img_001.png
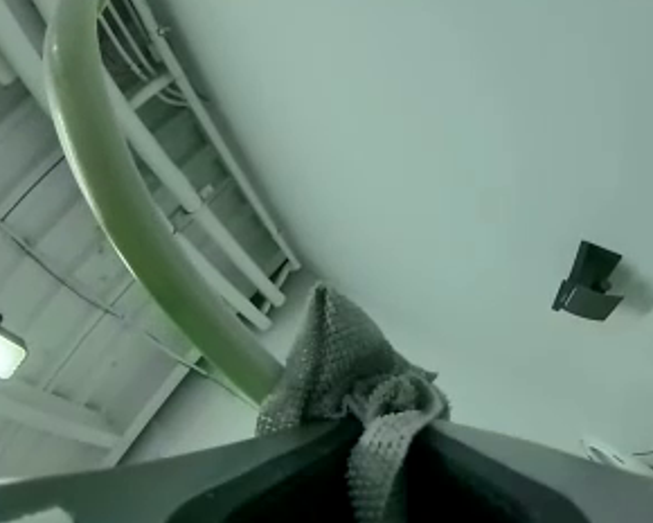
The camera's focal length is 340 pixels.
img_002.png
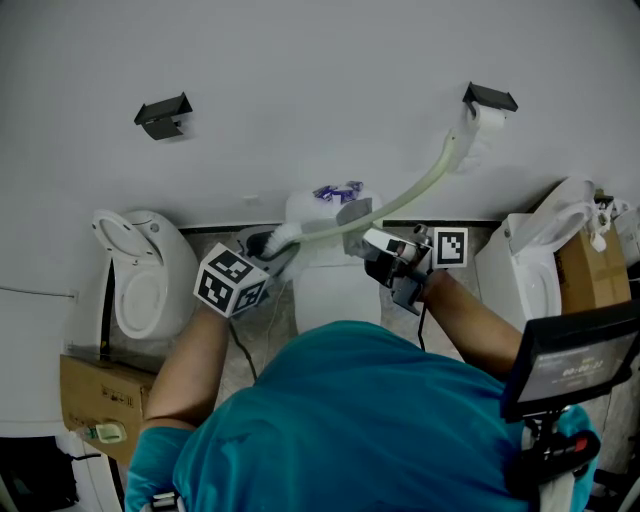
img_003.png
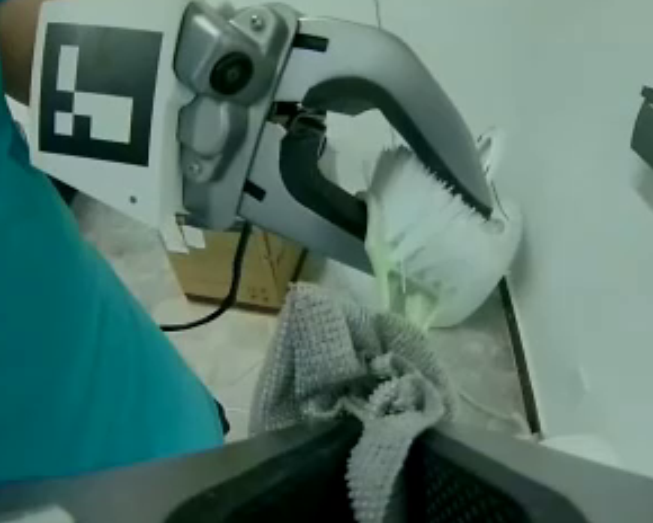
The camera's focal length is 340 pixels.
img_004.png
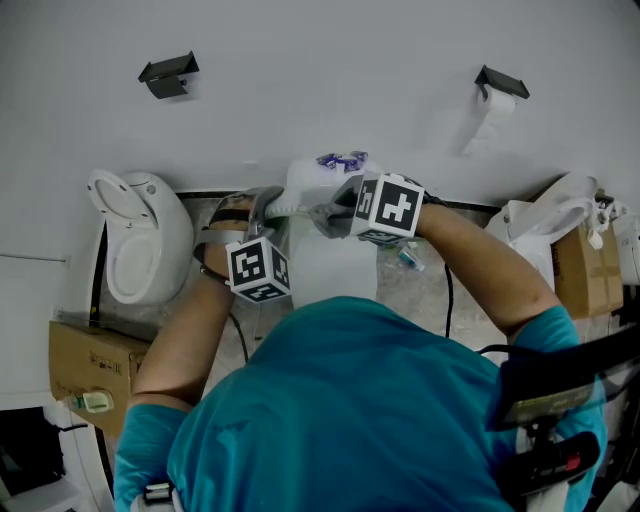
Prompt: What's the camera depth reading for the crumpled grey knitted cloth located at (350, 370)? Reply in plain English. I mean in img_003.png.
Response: I'd estimate 10.9 cm.

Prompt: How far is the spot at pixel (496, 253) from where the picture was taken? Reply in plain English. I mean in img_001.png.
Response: Around 87.2 cm.

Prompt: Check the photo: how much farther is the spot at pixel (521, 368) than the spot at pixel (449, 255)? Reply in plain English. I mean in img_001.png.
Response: 25.3 cm more distance.

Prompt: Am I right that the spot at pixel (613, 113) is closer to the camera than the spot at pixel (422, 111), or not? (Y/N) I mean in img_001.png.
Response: Y

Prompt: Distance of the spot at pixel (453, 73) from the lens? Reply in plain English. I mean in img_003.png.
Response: Somewhere near 131.2 cm.

